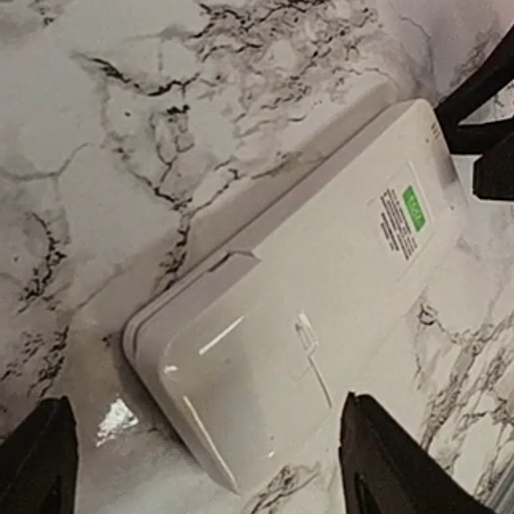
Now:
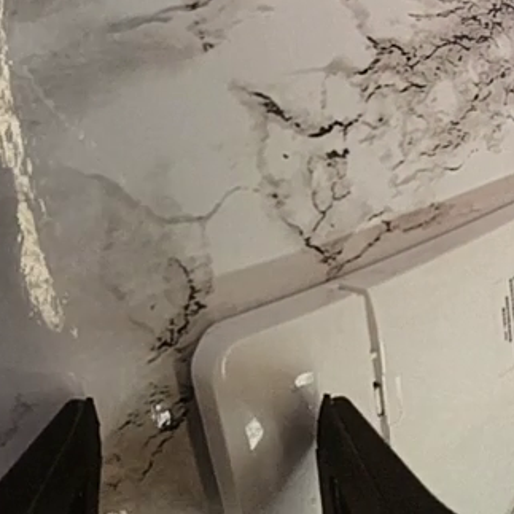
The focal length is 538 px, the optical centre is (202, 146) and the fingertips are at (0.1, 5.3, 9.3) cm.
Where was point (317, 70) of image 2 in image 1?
[152, 36]
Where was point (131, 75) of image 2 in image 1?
out of view
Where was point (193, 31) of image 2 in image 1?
[34, 8]
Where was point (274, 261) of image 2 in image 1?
[125, 210]
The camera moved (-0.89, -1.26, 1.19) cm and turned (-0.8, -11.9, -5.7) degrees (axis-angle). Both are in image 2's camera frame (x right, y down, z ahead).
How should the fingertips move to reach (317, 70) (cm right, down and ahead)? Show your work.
In image 1: (152, 36)
Lens distortion: too large to triangulate
Depth: about 12.8 cm
Right of the camera = (x - centre x) * depth / focal length = (317 - 202) * 12.8 / 538 = 2.7 cm
Down from the camera = (y - centre y) * depth / focal length = (70 - 146) * 12.8 / 538 = -1.8 cm
From the fingertips = (right, down, depth) - fingertips = (2.7, -1.8, 12.8) - (0.1, 5.3, 9.3) = (2.6, -7.1, 3.5) cm
Between the fingers? no
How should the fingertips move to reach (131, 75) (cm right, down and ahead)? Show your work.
In image 1: out of view, so can't triangulate
Depth: about 10.8 cm
Right of the camera = (x - centre x) * depth / focal length = (131 - 202) * 10.8 / 538 = -1.4 cm
Down from the camera = (y - centre y) * depth / focal length = (75 - 146) * 10.8 / 538 = -1.4 cm
From the fingertips = (right, down, depth) - fingertips = (-1.4, -1.4, 10.8) - (0.1, 5.3, 9.3) = (-1.5, -6.7, 1.5) cm
Between the fingers? no
